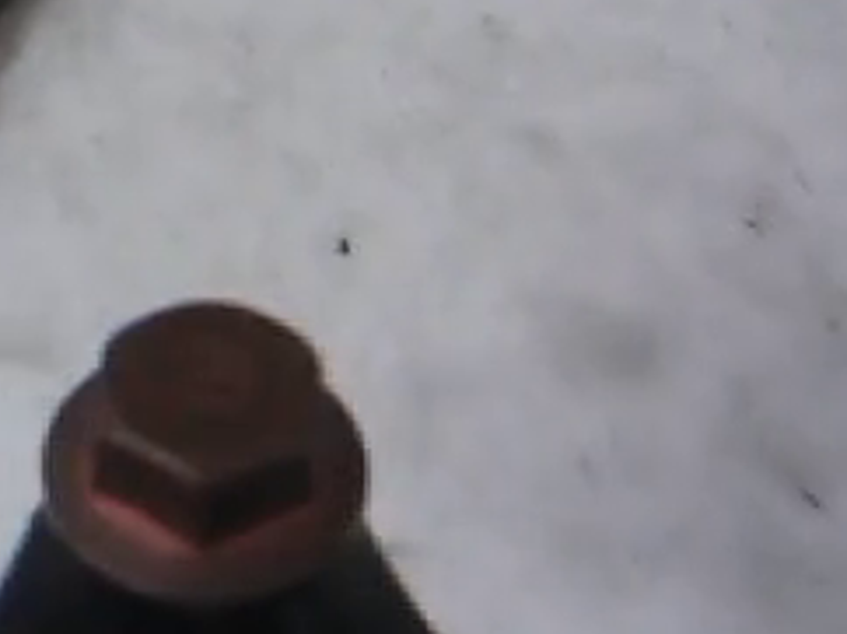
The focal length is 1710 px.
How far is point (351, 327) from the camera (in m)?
0.272
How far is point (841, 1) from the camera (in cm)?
24.9
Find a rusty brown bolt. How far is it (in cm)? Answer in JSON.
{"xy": [208, 457], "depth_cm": 10.0}
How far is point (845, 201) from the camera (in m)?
0.249
